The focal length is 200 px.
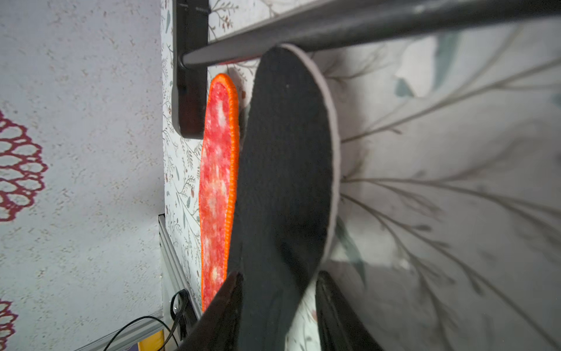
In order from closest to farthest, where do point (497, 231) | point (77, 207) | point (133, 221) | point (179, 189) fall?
point (497, 231), point (179, 189), point (77, 207), point (133, 221)

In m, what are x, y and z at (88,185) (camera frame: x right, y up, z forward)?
(-0.372, -0.026, 0.383)

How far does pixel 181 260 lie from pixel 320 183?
0.341m

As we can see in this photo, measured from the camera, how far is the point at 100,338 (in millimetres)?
479

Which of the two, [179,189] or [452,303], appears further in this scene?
[179,189]

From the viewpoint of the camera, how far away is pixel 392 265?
0.234 feet

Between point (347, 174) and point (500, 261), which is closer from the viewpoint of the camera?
point (500, 261)

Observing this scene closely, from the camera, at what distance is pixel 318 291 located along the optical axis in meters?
0.089

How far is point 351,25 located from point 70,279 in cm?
62.6

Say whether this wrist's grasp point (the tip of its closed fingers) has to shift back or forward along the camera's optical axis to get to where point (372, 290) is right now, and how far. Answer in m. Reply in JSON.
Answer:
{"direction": "back", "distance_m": 0.018}

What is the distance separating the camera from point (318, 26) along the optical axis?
6.9 centimetres

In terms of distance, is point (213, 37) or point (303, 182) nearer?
point (303, 182)

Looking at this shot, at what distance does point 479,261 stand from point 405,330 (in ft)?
0.115

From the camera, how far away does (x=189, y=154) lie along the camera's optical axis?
9.92 inches

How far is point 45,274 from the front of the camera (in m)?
0.380

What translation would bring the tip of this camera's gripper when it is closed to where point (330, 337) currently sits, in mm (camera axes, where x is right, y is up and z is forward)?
(19, -9, -20)

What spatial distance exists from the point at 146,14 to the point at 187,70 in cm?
31.0

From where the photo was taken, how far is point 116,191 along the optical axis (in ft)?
1.358

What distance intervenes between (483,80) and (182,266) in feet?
1.265

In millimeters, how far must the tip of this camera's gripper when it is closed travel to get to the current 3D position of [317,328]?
34

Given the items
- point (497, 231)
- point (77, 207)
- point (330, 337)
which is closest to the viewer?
point (497, 231)

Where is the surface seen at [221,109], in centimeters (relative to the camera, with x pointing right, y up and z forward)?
(-4.3, 4.4, 14.8)

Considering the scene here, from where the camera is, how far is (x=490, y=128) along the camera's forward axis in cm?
5.0

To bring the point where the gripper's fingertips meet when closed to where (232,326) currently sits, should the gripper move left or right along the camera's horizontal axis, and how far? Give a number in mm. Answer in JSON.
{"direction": "left", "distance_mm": 19}

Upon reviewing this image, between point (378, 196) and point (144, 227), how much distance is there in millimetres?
548

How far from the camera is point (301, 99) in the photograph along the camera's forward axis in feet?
0.249

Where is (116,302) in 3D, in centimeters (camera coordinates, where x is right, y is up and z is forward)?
(-39.6, -29.6, 47.8)
